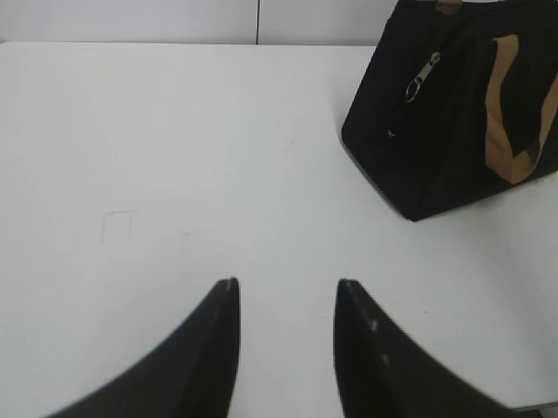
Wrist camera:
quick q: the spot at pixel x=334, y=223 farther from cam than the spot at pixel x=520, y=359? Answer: Yep.
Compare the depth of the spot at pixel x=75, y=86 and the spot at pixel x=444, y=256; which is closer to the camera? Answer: spot at pixel x=444, y=256
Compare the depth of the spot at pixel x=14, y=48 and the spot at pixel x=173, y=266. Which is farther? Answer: spot at pixel x=14, y=48
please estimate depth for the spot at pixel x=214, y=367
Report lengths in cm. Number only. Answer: 8.6
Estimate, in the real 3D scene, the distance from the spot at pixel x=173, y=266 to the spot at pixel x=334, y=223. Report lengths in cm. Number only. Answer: 14.6
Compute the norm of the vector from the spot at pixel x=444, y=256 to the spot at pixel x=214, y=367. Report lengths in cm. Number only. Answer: 32.2
